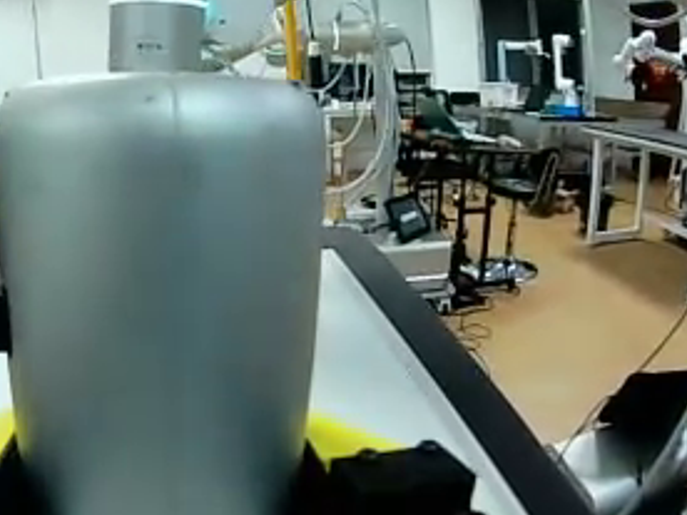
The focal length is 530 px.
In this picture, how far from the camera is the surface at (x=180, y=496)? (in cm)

7.6 cm.

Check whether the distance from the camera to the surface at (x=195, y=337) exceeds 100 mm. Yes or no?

No.

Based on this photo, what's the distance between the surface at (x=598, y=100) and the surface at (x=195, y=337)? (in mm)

5264 mm.

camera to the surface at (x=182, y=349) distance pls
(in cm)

7.1 cm.

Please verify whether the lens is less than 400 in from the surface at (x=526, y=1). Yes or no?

Yes.

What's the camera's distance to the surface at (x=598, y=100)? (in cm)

445.8 cm.

